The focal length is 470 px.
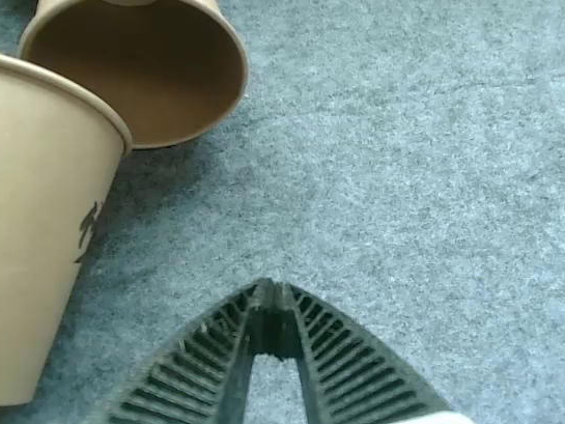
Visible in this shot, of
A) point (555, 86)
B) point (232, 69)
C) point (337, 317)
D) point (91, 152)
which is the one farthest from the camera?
point (555, 86)

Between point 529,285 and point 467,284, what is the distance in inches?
1.00

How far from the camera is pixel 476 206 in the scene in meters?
0.198

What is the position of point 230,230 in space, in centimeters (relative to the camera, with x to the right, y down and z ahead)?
(-2.1, 0.8, 19.2)

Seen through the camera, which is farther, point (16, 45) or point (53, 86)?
point (16, 45)

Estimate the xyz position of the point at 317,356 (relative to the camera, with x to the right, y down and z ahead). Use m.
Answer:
(0.007, 0.030, 0.099)

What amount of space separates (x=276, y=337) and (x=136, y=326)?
0.077m

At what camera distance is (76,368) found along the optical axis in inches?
6.69

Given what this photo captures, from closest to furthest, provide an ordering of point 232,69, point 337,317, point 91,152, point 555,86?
1. point 337,317
2. point 91,152
3. point 232,69
4. point 555,86

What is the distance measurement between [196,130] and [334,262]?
77mm

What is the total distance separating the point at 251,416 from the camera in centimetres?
16.3

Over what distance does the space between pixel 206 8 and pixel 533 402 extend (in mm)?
176

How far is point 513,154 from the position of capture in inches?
8.25

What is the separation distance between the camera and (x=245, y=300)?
0.387ft

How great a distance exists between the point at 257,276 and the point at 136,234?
51 mm

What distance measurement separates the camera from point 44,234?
0.135 m

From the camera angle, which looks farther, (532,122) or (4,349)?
(532,122)

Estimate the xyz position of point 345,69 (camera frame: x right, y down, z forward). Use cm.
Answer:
(3.1, -7.1, 22.9)

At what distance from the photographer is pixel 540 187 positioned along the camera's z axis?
0.665 ft

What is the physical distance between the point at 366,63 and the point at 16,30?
0.172 metres

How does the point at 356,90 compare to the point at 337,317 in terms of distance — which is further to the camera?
the point at 356,90

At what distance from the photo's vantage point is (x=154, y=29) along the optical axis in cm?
21.6

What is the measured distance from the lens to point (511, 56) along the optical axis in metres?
0.236
